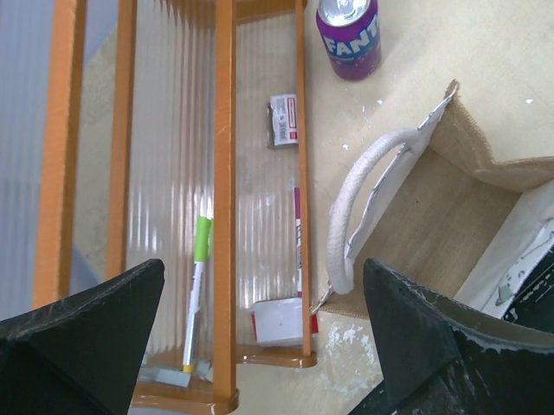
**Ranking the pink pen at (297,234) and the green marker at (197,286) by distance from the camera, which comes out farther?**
the pink pen

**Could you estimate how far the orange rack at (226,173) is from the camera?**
approximately 30.9 centimetres

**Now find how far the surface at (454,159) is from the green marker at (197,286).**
approximately 29.7 centimetres

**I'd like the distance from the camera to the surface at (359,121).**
approximately 43.8 centimetres

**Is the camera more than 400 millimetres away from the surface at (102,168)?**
yep

